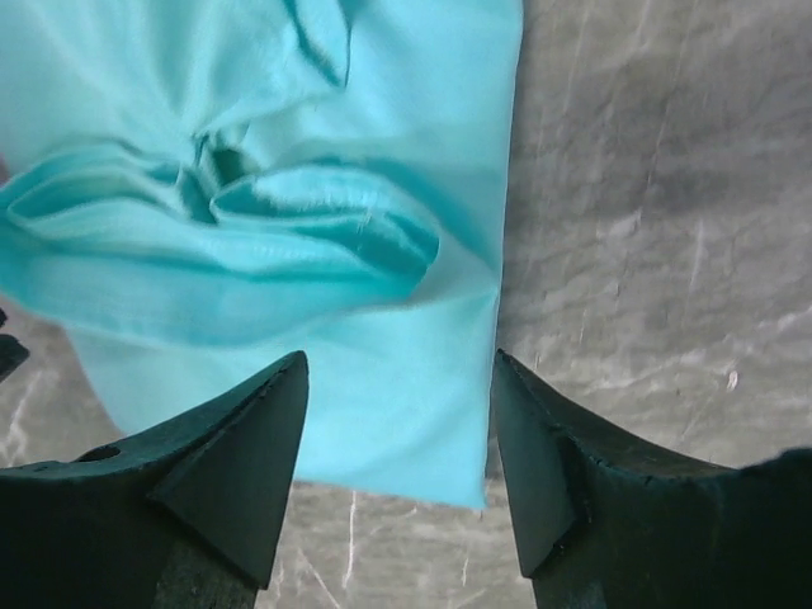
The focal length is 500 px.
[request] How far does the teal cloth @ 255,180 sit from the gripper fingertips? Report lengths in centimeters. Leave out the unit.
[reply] 9.1
